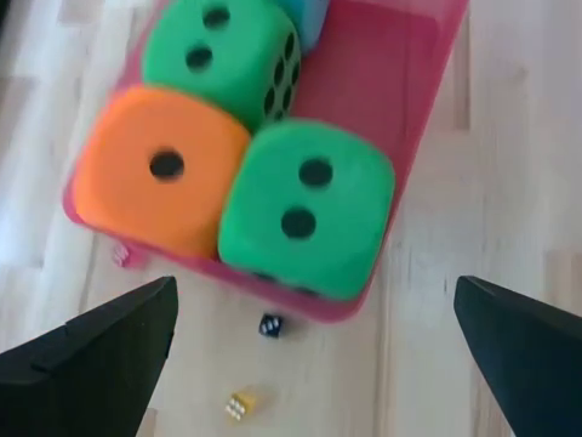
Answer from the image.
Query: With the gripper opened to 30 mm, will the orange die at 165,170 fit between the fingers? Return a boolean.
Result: false
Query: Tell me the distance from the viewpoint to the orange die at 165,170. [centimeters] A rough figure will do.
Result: The depth is 20 cm.
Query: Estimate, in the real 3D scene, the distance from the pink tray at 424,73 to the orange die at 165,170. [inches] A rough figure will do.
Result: Best guess: 8 in.
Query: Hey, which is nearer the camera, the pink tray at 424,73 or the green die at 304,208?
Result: The nearer one is the green die.
